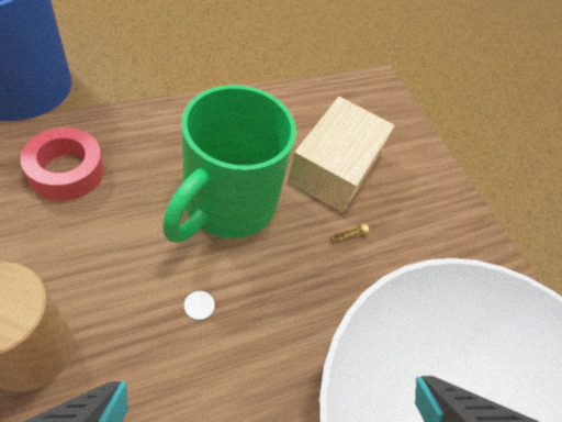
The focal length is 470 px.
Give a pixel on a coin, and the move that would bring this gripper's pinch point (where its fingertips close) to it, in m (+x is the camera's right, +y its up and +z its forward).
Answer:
[199,306], offset (-0.050, -0.002, 0.150)

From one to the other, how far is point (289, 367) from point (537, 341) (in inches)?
6.19

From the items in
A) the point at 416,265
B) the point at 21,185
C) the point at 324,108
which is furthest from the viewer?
the point at 324,108

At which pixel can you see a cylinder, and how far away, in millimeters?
(30,331), 218 millimeters

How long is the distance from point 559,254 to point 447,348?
5.63 inches

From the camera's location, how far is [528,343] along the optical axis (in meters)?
0.30

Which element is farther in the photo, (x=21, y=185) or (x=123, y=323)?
(x=21, y=185)

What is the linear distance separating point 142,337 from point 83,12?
32.4 cm

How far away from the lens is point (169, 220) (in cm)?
27.3

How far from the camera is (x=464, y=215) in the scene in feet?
1.25

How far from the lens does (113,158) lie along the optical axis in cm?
35.9

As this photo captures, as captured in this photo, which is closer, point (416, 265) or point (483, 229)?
point (416, 265)

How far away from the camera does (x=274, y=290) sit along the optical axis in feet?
1.05

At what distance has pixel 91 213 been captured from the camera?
0.33 metres

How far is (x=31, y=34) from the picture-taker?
0.32 m

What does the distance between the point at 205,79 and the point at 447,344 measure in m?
0.29

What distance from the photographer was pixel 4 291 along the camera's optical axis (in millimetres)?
226

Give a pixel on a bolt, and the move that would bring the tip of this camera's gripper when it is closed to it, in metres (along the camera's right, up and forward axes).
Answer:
(351, 233), offset (0.055, 0.042, 0.193)

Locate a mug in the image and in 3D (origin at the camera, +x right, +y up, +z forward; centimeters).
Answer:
(233, 140), at (-3.5, 5.2, 35.0)

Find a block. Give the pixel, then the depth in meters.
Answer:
[339, 153], 0.350 meters

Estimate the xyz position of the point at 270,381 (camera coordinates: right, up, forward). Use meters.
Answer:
(-0.006, -0.103, 0.286)

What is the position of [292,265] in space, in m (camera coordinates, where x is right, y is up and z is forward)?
(0.008, -0.038, 0.333)
